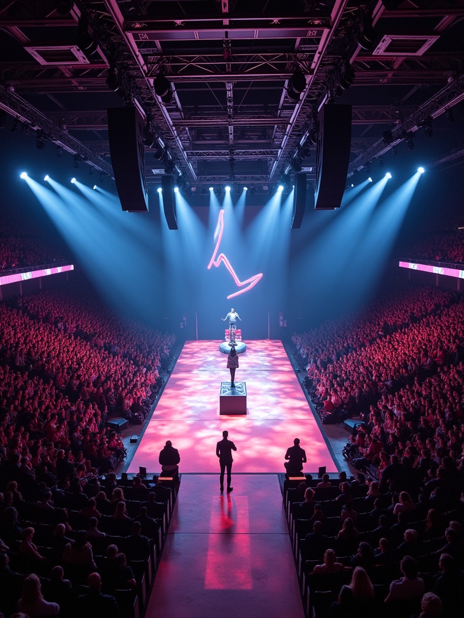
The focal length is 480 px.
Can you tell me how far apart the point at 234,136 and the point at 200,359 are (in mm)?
10076

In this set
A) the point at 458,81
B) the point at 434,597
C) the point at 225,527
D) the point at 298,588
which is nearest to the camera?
the point at 434,597

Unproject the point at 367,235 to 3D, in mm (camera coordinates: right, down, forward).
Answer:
(7488, -4104, 26703)

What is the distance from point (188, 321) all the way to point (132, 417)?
13.3m

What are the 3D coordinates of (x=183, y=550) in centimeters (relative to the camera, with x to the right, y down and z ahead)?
(-76, 380, 757)

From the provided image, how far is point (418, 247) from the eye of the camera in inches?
949

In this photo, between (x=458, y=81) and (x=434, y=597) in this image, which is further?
(x=458, y=81)

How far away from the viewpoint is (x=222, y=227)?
2616 cm

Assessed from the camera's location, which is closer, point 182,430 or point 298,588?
point 298,588

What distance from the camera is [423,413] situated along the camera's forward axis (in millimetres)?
11203

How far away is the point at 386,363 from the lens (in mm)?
15242

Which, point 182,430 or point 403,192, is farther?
point 403,192

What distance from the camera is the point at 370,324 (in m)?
20.9

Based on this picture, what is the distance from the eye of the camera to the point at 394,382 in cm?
1408

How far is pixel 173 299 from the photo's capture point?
2702 cm

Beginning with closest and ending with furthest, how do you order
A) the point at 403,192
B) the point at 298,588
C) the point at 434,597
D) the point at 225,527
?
the point at 434,597
the point at 298,588
the point at 225,527
the point at 403,192

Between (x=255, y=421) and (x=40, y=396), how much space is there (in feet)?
19.0

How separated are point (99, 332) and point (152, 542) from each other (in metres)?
14.5

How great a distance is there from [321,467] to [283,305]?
1801cm

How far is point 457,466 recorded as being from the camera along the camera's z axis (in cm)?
842

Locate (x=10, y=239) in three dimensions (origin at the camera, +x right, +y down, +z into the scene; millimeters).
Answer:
(-9599, -2999, 20875)

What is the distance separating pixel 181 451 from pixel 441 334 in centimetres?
920

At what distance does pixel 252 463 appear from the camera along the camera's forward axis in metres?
11.1
